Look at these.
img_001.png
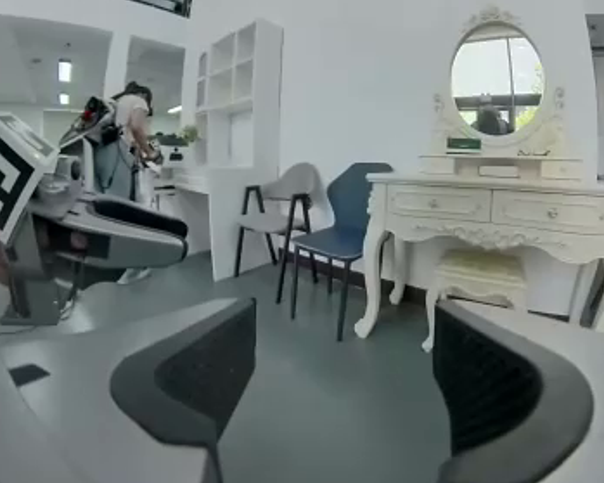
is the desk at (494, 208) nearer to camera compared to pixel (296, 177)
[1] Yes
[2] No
[1]
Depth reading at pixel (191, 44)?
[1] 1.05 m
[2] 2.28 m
[2]
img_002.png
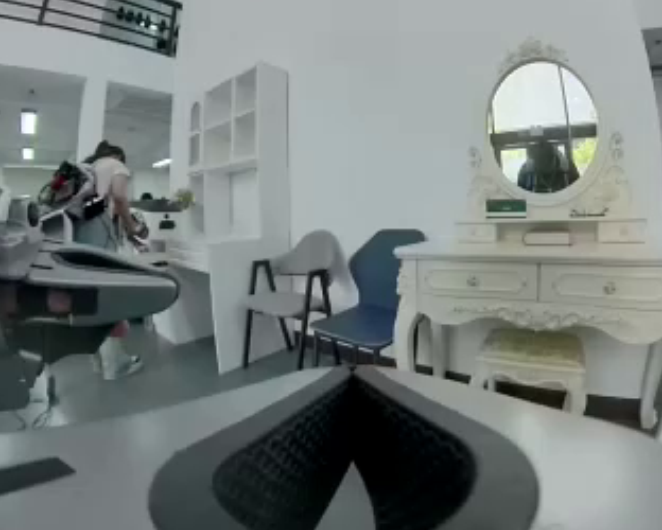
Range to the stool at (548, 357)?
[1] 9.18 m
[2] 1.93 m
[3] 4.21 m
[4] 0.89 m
[4]
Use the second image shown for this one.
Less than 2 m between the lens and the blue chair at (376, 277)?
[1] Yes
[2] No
[1]
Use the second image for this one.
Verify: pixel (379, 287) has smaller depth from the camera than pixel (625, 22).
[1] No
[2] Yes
[1]
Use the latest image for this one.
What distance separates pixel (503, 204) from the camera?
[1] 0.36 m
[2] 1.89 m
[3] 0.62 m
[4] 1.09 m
[4]
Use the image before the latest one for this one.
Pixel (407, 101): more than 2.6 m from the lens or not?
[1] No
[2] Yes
[1]
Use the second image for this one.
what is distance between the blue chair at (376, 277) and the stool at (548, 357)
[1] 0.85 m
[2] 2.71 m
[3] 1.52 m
[1]
